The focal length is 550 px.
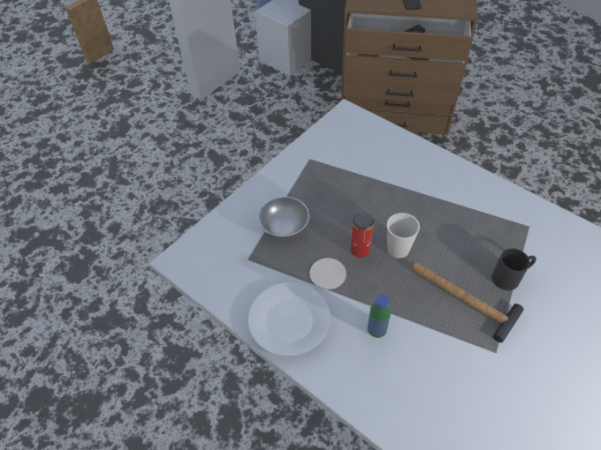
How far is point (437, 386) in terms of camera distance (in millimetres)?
1265

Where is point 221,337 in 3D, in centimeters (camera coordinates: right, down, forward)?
(-32.4, 46.2, 223.4)

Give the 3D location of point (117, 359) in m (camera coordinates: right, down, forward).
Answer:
(-0.733, 0.541, 2.184)

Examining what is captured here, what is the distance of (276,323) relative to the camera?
1.371 metres

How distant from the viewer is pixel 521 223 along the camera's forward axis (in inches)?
61.05

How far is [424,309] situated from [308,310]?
0.964ft

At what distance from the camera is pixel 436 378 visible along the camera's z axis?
1.277 m

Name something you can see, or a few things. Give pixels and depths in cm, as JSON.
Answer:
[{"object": "mug", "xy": [514, 262], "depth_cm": 142.4}, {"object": "hammer", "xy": [475, 303], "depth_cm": 137.1}, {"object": "bottle", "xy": [379, 317], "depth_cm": 126.5}, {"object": "can", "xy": [361, 235], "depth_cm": 140.7}]

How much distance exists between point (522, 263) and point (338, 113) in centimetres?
79.1

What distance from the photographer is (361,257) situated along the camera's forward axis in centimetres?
148.5

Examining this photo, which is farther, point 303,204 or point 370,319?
point 303,204

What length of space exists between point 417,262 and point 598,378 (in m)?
0.498

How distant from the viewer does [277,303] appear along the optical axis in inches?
55.35

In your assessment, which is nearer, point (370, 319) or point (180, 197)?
point (370, 319)

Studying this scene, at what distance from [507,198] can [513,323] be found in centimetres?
42.7

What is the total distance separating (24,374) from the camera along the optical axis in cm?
215.4

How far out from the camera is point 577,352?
4.296 ft
